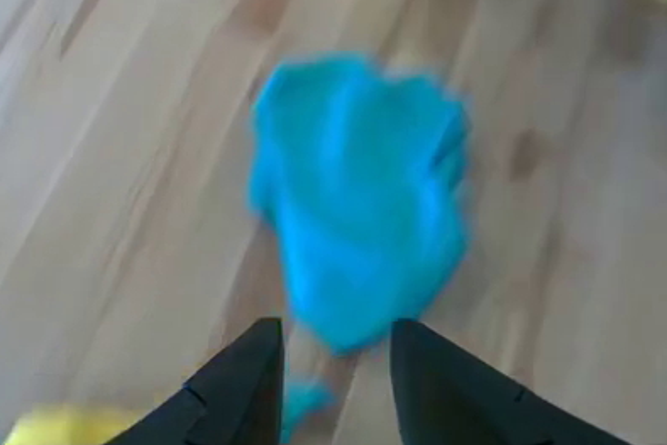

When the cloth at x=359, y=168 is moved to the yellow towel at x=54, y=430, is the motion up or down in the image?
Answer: down
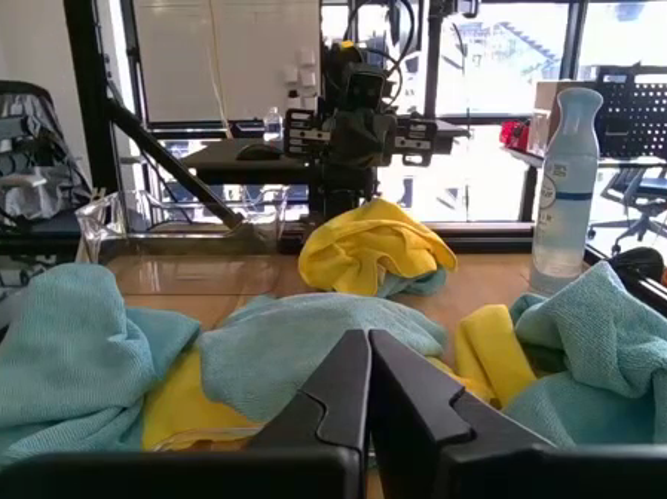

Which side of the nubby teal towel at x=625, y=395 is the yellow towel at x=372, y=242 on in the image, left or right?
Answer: left
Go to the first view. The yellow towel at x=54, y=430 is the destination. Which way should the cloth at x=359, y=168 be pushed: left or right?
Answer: left
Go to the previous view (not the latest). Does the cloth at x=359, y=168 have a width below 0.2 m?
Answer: yes
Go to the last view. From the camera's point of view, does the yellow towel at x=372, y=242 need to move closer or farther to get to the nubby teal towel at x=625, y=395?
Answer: closer
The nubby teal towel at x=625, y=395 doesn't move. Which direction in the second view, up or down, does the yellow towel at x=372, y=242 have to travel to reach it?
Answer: down
